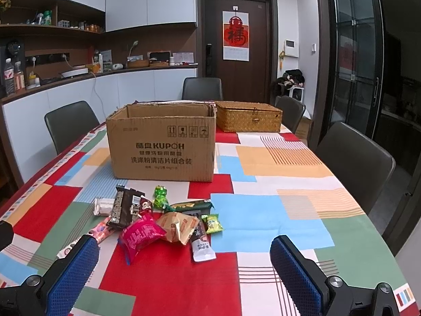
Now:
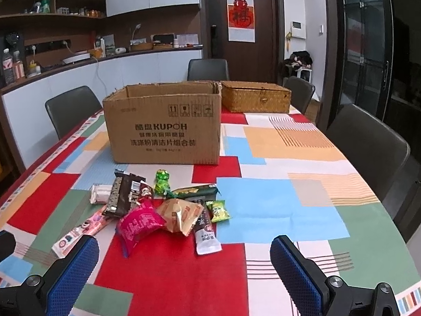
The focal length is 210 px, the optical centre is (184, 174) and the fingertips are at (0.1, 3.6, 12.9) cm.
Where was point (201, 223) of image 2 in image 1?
[197, 234]
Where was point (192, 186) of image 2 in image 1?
[189, 201]
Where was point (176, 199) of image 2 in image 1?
[175, 212]
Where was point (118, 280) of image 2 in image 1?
[122, 284]
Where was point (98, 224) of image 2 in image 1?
[101, 234]
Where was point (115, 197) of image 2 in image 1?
[118, 210]
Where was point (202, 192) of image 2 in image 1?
[197, 206]
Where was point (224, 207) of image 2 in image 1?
[218, 220]
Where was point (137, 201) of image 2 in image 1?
[138, 214]
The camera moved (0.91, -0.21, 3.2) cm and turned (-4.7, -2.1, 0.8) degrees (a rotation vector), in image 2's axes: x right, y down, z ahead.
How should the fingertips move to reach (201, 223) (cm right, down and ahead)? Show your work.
Same point in image 1: (197, 234)
Lens distortion: small
Corrected for the turn = (197, 234) rotated by (4.7, 2.1, -0.8) degrees = (205, 216)
Shift in y = 216 - 223 = -7 px, too small to triangulate
Estimated depth ≈ 28.2 cm
Right of the camera = (x - centre x) * depth / focal length = (201 - 184) * 28.2 / 210 = 2.3 cm
Down from the camera = (y - centre y) * depth / focal length = (223 - 174) * 28.2 / 210 = 6.6 cm
From the fingertips = (right, down, depth) - fingertips = (2.3, 6.6, 28.2) - (0.1, 3.6, 12.9) = (2.2, 3.0, 15.3) cm
Between the fingers? no
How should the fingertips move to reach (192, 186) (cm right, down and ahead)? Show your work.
Same point in image 1: (189, 201)
Lens distortion: small
Corrected for the turn = (189, 201) rotated by (4.7, 2.1, -0.8) degrees = (197, 184)
Shift in x = 197 - 192 = 5 px, too small to triangulate
Estimated depth ≈ 35.4 cm
Right of the camera = (x - centre x) * depth / focal length = (192 - 184) * 35.4 / 210 = 1.3 cm
Down from the camera = (y - centre y) * depth / focal length = (186 - 174) * 35.4 / 210 = 2.0 cm
From the fingertips = (right, down, depth) - fingertips = (1.3, 2.0, 35.4) - (0.1, 3.6, 12.9) = (1.2, -1.6, 22.5) cm
Between the fingers? no
